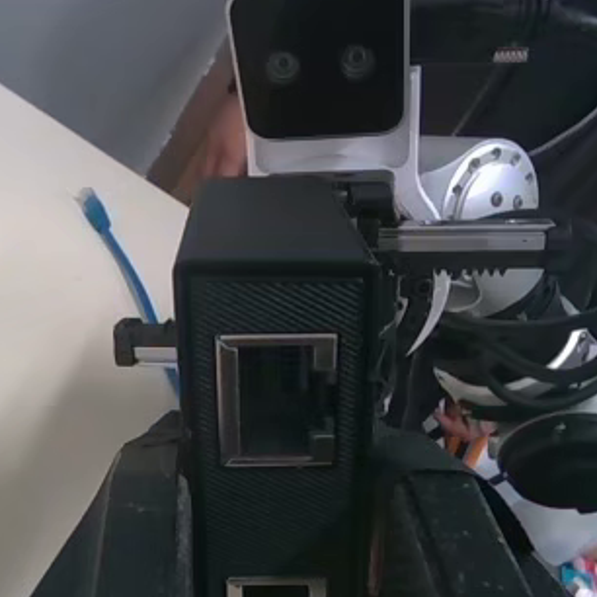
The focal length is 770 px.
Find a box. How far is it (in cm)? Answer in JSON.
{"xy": [274, 434], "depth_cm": 8.3}
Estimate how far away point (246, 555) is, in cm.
8.6
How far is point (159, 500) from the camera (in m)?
0.076
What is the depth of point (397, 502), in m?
0.076
